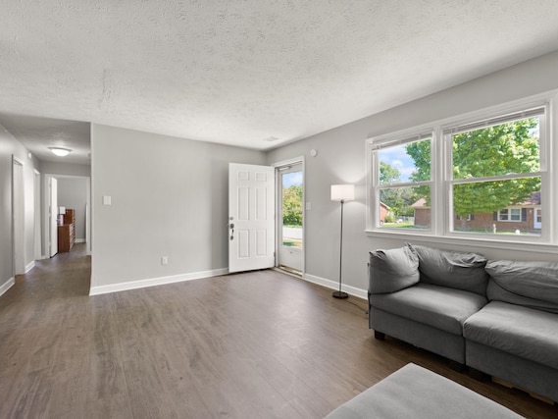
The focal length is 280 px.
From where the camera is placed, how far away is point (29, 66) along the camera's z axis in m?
2.54

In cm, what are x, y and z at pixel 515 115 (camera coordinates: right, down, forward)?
(212, -84, 244)

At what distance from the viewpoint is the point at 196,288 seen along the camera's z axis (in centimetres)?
436

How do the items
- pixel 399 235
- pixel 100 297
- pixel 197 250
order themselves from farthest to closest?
pixel 197 250 > pixel 100 297 > pixel 399 235

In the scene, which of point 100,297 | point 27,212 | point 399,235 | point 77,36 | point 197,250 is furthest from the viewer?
point 27,212

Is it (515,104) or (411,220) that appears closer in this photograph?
(515,104)

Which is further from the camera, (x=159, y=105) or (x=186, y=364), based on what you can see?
(x=159, y=105)

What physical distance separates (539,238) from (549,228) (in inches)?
4.6

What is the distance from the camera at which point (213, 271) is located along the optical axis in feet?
16.8

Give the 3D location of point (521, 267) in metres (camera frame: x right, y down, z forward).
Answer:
(1.92, 0.46, 2.16)

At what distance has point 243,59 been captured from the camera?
2391mm

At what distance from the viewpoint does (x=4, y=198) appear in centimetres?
431

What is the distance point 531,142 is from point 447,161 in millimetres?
693

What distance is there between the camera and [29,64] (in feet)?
8.24

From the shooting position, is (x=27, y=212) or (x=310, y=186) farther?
(x=27, y=212)

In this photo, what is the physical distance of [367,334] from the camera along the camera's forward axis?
2.71 metres

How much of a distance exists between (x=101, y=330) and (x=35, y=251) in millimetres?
5418

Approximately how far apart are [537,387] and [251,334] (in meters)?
2.14

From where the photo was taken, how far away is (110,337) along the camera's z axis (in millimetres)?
2751

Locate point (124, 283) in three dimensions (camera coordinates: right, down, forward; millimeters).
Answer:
(-2293, 1094, 4299)

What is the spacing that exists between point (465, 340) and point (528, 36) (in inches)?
89.9

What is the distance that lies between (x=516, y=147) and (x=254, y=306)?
3.18 meters

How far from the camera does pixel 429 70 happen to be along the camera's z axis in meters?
2.51
